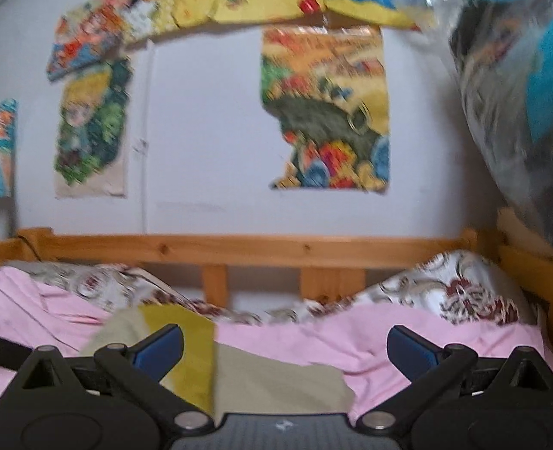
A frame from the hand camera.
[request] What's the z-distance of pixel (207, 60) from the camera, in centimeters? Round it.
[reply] Roughly 64 cm.
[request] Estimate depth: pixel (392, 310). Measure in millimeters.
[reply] That's 410 mm.
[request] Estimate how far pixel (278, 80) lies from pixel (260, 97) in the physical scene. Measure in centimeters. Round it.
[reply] Estimated: 5 cm.
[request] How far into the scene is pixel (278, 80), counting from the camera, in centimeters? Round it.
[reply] Depth: 62 cm.
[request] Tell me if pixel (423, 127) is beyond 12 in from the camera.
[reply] Yes
